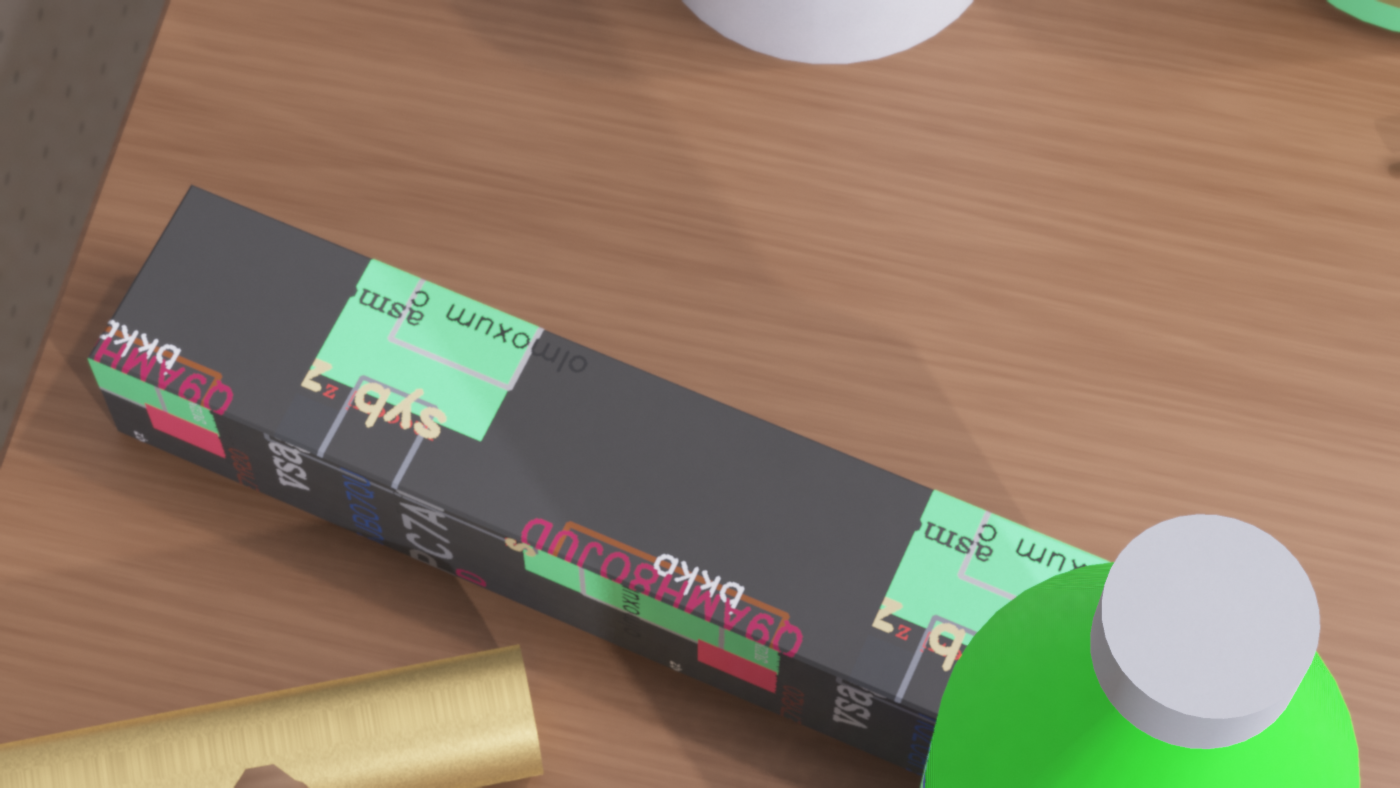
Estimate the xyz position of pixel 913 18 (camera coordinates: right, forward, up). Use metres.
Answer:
(0.048, 0.682, 0.085)

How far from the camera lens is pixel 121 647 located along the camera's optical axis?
0.63 m

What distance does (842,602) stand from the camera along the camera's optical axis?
59.4cm

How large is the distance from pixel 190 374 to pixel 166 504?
42mm

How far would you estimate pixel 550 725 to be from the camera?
62.3 centimetres

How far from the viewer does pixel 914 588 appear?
0.60 m

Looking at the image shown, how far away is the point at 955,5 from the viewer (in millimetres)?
690

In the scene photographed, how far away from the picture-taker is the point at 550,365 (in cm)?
61.6

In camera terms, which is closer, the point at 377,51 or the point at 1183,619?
the point at 1183,619

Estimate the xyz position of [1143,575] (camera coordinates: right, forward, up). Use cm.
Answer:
(6.1, 41.5, -2.5)

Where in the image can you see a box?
[561, 476]

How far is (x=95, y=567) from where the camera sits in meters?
0.64

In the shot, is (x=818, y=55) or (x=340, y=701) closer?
(x=340, y=701)

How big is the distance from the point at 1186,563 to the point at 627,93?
0.30 metres

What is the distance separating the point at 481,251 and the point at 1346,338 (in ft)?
0.63

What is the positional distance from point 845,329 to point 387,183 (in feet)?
0.36

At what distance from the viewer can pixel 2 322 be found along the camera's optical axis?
0.97 m

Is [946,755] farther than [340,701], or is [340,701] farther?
[340,701]
